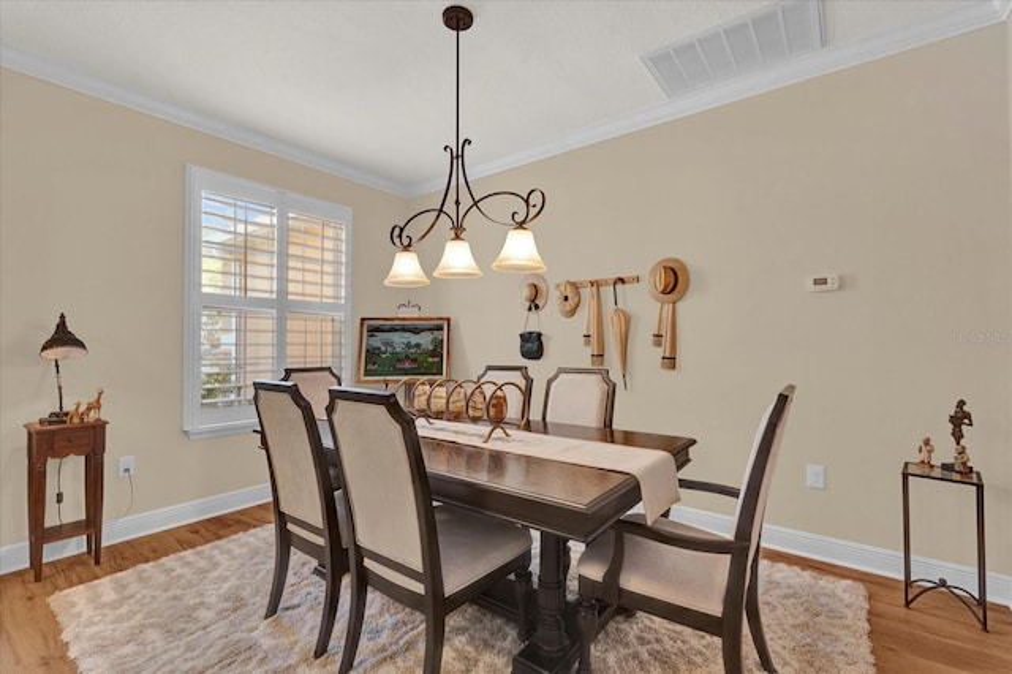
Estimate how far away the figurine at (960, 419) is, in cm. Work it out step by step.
Endpoints: (962, 398), (957, 446)
Physical size ≈ 21.1 cm
Size in pixels = √((962 - 957)² + (446 - 398)²) = 48 px
Focal length ≈ 480 px
Distance = focal length × physical size / size in pixels = 480 × 21.1 / 48 = 211.0 cm
